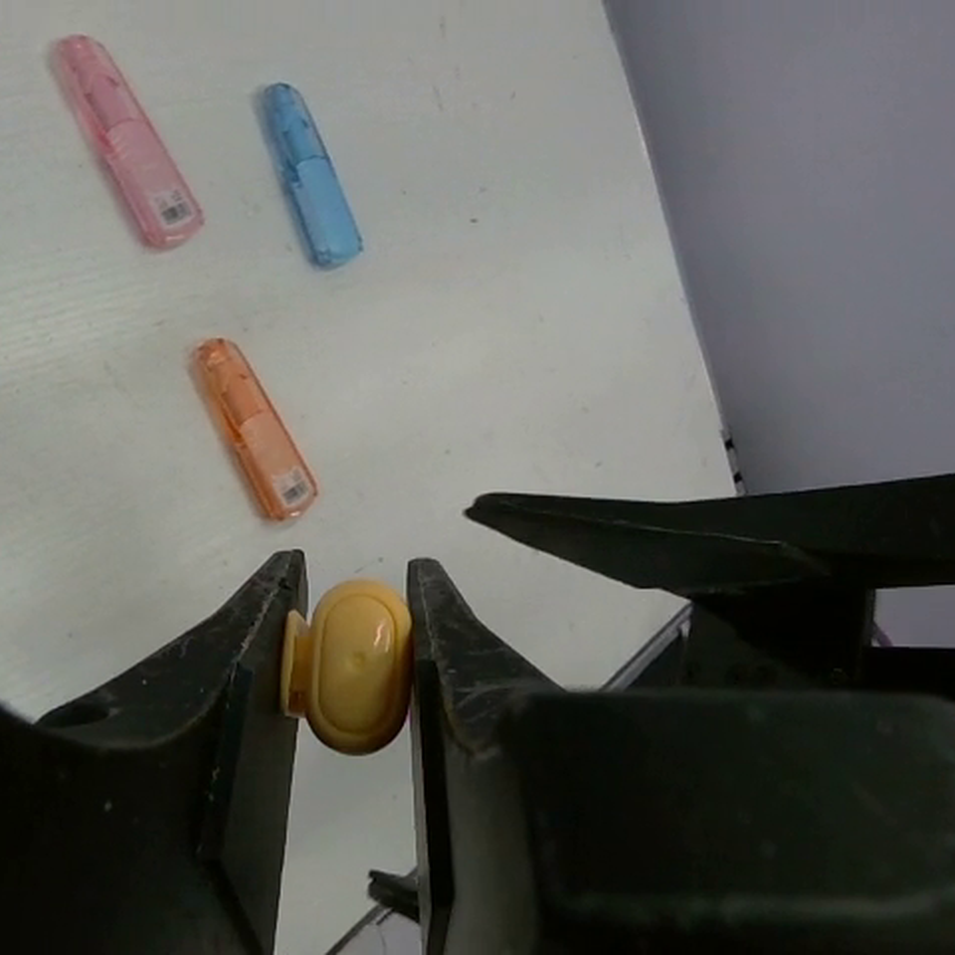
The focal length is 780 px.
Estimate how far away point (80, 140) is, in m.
0.311
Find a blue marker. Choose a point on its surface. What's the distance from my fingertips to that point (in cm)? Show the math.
Where the fingertips would meet: pixel (357, 573), depth: about 14.9 cm
Blue marker: pixel (309, 178), depth: about 36.3 cm
Ahead = object depth - fingertip depth = 36.3 - 14.9 = 21.4 cm
Right of the fingertips: about -3.0 cm
Down from the fingertips: about -16.0 cm
Distance = sqrt(ahead^2 + right^2 + down^2) = sqrt(21.4^2 + (-3.0)^2 + (-16.0)^2) = 26.9 cm
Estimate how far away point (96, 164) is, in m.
0.315
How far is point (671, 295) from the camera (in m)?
0.568
